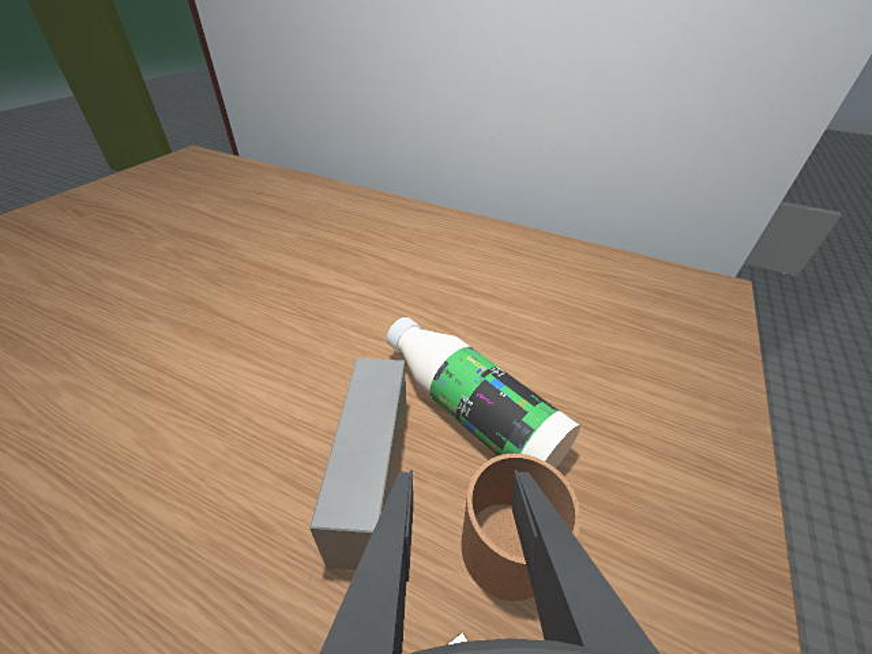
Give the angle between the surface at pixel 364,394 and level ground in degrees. Approx. 0°.
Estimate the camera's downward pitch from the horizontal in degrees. Approx. 42°.
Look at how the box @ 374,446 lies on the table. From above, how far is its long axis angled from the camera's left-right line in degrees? Approx. 87°.
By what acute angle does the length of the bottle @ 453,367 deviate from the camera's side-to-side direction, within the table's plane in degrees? Approx. 47°.
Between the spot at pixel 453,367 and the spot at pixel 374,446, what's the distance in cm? Approx. 8.8 cm.
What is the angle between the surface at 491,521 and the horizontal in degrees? Approx. 0°.
